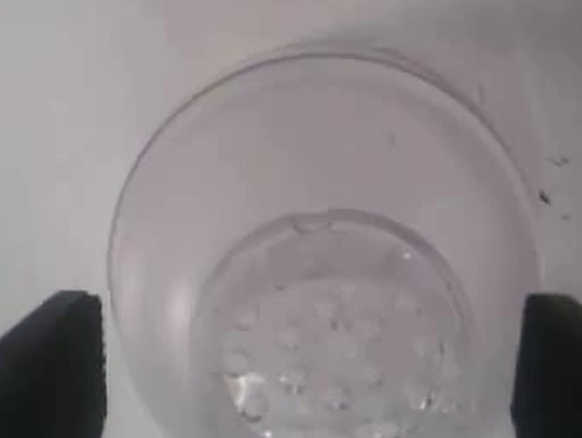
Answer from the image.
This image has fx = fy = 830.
- closer one (the surface at column 63, row 359, the surface at column 75, row 99): the surface at column 63, row 359
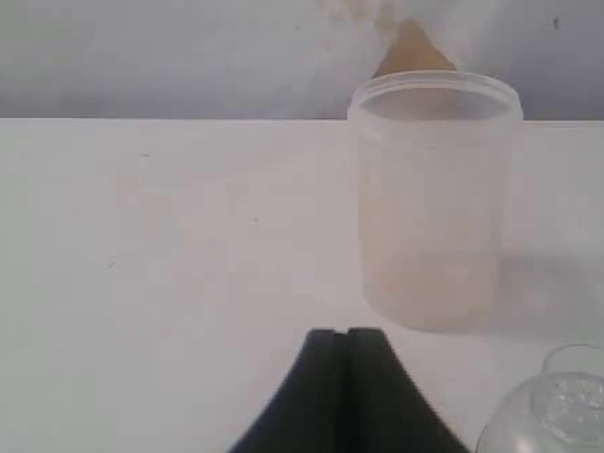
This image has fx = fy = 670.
- closer one (the surface at column 299, row 397, the frosted cup near column 433, row 202): the surface at column 299, row 397
